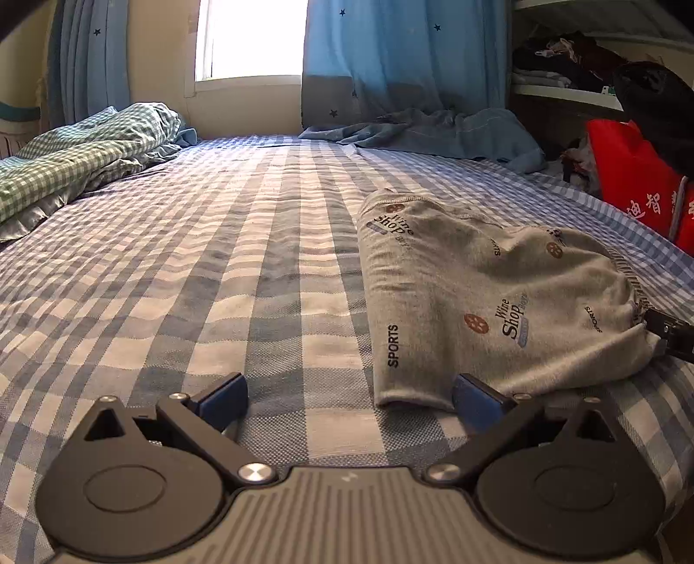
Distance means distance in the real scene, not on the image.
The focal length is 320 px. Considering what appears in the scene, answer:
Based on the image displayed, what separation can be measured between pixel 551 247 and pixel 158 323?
1.017 ft

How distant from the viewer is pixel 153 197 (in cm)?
44.9

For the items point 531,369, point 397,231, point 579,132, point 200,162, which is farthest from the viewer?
point 579,132

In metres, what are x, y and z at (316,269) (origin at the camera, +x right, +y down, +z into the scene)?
(-0.027, -0.025, 0.253)

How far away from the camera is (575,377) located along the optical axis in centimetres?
14.8

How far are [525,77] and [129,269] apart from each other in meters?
1.544

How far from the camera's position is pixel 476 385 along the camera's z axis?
0.117m

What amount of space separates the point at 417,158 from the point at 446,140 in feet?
1.097

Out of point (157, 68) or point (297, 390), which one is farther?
point (157, 68)

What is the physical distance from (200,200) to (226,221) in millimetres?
112

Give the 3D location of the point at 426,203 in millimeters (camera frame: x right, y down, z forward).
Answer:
(68, -88, 275)

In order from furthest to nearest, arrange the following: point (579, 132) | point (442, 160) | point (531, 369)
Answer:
point (579, 132) → point (442, 160) → point (531, 369)

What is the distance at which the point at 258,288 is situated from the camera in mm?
225

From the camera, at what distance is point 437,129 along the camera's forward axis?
3.758 ft

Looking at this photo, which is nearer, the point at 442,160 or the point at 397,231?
the point at 397,231

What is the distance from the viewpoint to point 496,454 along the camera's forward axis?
0.068m

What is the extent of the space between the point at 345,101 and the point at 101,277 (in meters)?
1.314

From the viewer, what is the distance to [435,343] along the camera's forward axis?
0.529 feet

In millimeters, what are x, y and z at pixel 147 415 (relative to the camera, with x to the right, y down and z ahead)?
(-62, 35, 80)

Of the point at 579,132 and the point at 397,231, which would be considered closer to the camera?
the point at 397,231

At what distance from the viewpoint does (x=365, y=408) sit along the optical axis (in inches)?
5.65

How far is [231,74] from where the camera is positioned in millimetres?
1085

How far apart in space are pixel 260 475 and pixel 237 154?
884 millimetres
